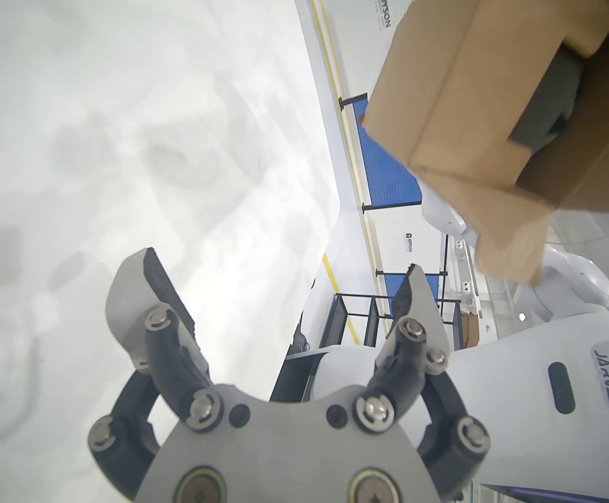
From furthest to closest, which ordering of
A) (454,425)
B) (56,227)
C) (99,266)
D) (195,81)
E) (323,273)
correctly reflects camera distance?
(323,273) > (195,81) > (99,266) > (56,227) > (454,425)

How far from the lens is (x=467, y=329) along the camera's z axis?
5.487 feet

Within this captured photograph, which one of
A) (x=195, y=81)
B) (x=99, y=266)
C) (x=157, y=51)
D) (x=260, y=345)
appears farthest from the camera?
(x=260, y=345)

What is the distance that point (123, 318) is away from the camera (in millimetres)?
81

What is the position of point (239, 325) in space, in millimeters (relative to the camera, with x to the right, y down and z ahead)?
(-70, 94, 307)

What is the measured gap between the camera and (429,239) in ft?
11.18

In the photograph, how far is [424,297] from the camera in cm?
10.2

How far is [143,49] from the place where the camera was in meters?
0.19

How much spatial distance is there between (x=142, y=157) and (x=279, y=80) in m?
0.32

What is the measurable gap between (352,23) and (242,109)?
2.80 m

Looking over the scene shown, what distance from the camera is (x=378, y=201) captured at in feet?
11.01

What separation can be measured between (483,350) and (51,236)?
59.3 cm

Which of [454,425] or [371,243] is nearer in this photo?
[454,425]

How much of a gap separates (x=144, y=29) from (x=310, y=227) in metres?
0.41

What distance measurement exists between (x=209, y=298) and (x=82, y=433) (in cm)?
14.9

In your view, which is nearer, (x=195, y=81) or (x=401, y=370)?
(x=401, y=370)

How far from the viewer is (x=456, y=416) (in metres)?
0.07

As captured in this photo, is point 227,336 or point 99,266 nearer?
point 99,266

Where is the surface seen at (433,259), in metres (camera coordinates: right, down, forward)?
(2.264, 0.070, 3.564)

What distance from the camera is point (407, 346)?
7.7 centimetres

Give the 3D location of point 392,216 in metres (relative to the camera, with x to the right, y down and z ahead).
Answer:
(1.542, -0.599, 3.449)

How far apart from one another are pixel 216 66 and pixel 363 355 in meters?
0.59

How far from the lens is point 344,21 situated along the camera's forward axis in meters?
2.10
